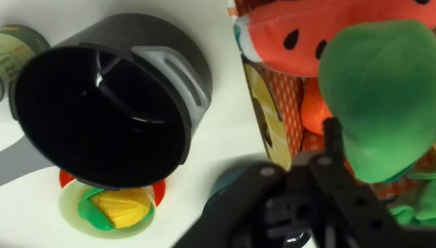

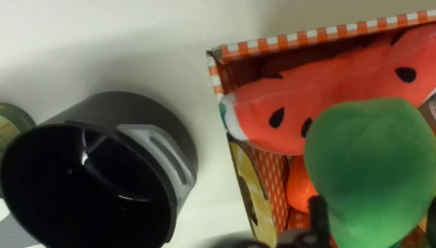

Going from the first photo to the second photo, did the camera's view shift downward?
no
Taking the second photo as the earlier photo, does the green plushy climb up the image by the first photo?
yes
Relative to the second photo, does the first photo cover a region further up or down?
down
